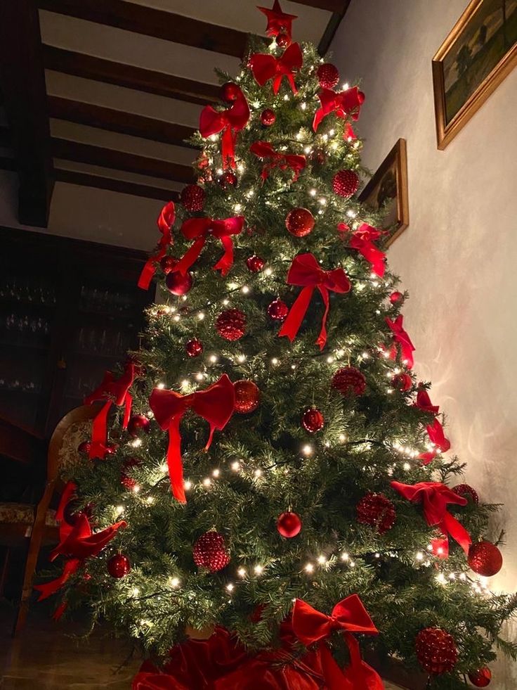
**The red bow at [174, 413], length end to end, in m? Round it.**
I'd put the red bow at [174, 413] at 0.25 m.

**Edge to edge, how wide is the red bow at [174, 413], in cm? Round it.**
About 16 cm across.

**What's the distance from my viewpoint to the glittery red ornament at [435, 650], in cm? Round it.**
Around 151 cm.

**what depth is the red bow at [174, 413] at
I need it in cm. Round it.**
About 162 cm from the camera.

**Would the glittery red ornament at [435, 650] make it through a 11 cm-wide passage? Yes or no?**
yes

